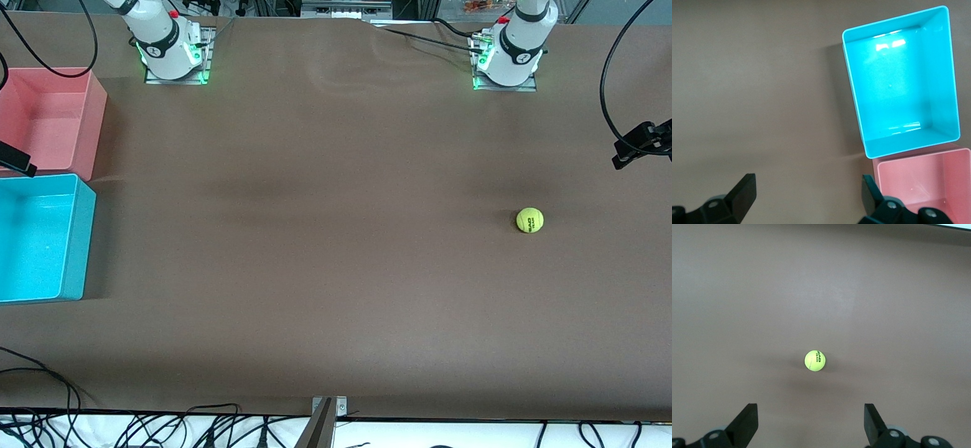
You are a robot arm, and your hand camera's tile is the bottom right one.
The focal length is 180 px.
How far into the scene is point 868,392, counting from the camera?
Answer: 24.3 in
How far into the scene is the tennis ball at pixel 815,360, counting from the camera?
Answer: 21.8 in
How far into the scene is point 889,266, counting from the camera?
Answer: 22.9 in
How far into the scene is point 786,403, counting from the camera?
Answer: 24.6 in
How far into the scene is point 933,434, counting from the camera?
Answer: 24.6 in
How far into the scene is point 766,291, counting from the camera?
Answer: 23.3 in
